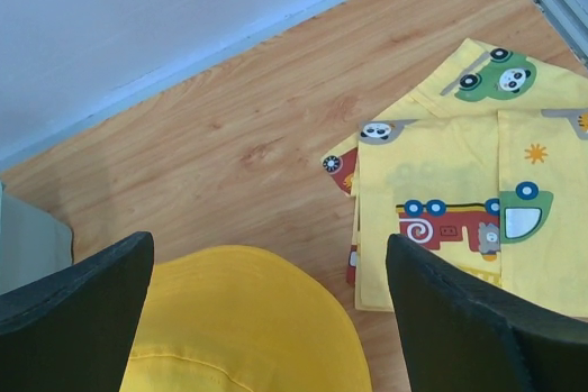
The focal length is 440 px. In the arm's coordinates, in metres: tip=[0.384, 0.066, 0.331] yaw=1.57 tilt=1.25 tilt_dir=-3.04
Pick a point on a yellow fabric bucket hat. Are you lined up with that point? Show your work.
Yellow fabric bucket hat: pixel (249, 365)
Where the gripper would land if lowered vertically: (369, 318)
Offset right in the image ≈ -0.047 m
Offset up in the image ≈ -0.040 m
Image right, in the arm's axes = (cos(yaw), sin(yaw)) = (cos(1.57), sin(1.57)) = (0.001, 1.000)
Image up, in the arm's axes = (-sin(yaw), cos(yaw)) = (-1.000, 0.001)
Move = offset right · image right + offset up · image up = -0.047 · (0.001, 1.000) + (-0.040) · (-1.000, 0.001) = (0.040, -0.047) m
New position = tip + move = (0.384, 0.066) + (0.040, -0.047) = (0.424, 0.019) m
Length of the move = √(0.040² + (-0.047)²) = 0.062 m
Lined up (within 0.02 m)? 0.062 ≥ 0.02, so no
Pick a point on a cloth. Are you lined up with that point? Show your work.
Cloth: pixel (473, 179)
Where the gripper would land if lowered vertically: (369, 318)
Offset right in the image ≈ 0.114 m
Offset up in the image ≈ 0.130 m
Image right, in the arm's axes = (cos(yaw), sin(yaw)) = (cos(1.57), sin(1.57)) = (0.001, 1.000)
Image up, in the arm's axes = (-sin(yaw), cos(yaw)) = (-1.000, 0.001)
Move = offset right · image right + offset up · image up = 0.114 · (0.001, 1.000) + 0.130 · (-1.000, 0.001) = (-0.130, 0.114) m
New position = tip + move = (0.384, 0.066) + (-0.130, 0.114) = (0.254, 0.180) m
Length of the move = √((-0.130)² + 0.114²) = 0.173 m
Lined up (within 0.02 m)? 0.173 ≥ 0.02, so no
